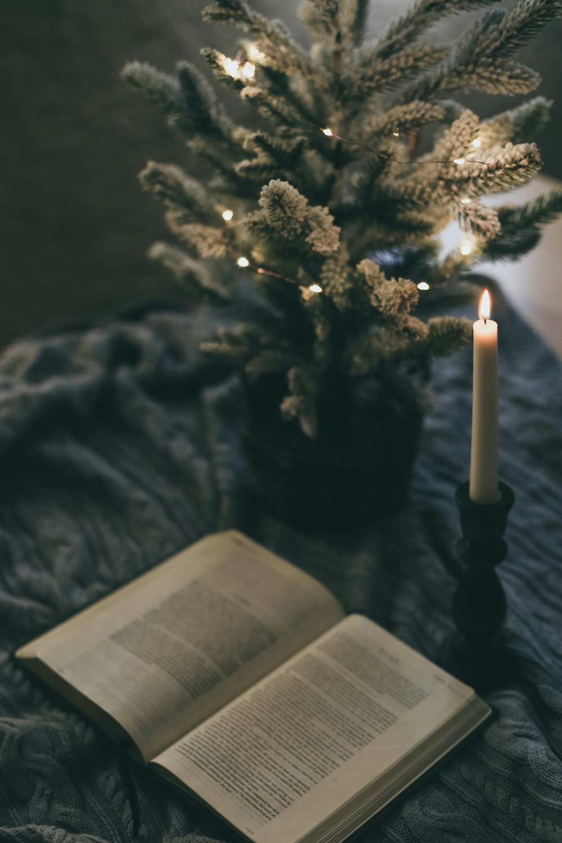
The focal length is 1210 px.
The black candlestick holder sits 957 mm from the camera.
The longest visible dimension of the black candlestick holder is 165 mm.
The estimated width of the book page @ (186,637) is 131 mm.
